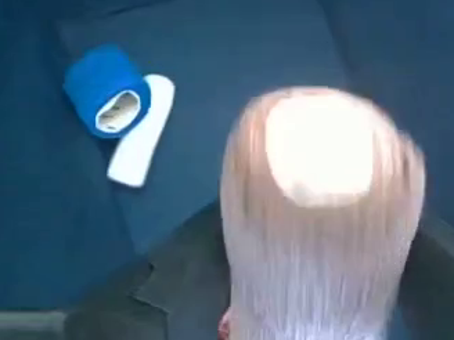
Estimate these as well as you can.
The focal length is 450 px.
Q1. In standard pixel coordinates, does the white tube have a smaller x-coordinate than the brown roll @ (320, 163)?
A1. yes

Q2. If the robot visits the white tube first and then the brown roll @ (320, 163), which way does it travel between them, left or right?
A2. right

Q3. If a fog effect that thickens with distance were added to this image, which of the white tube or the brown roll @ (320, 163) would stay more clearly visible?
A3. the brown roll

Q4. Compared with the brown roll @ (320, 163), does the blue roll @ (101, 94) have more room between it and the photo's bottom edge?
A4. yes

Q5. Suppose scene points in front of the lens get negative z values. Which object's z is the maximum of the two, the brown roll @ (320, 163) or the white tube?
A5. the brown roll

